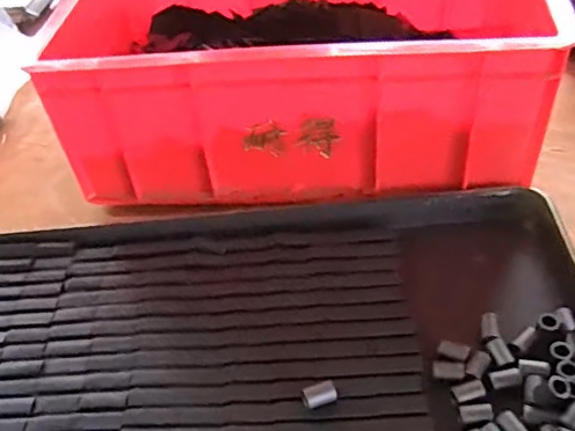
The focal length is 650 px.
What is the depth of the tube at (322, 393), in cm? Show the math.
Opposite edges: (302, 400), (337, 389)
Real size ≈ 2.3 cm
Apparent size = √((337 − 302)² + (400 − 389)²) = 37 px
Distance = focal length × real size ÷ apparent size = 650 × 2.3 ÷ 37 = 40.4 cm
